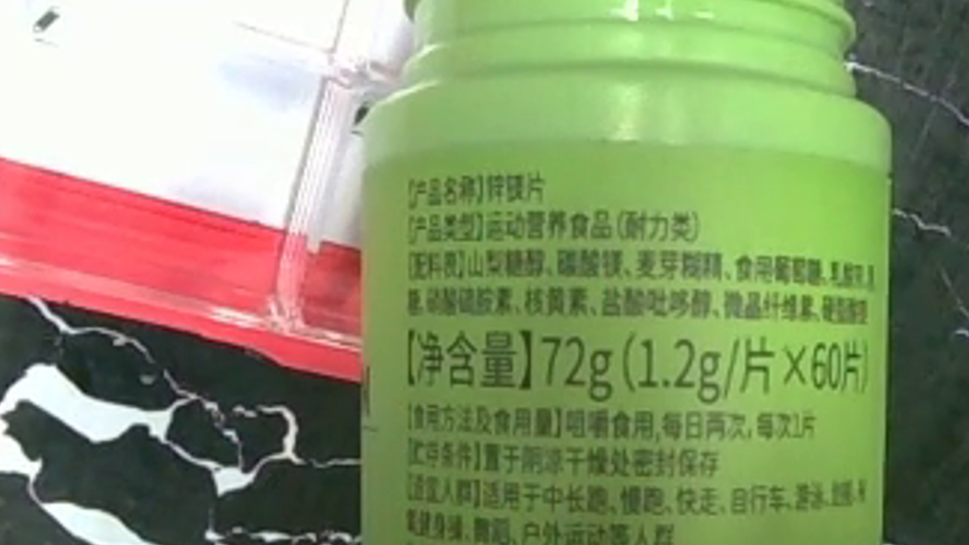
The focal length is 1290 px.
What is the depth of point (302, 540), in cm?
17.3
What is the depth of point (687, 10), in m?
0.101
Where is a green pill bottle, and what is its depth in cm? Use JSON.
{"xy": [621, 144], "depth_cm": 9.9}
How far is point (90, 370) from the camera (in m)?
0.157
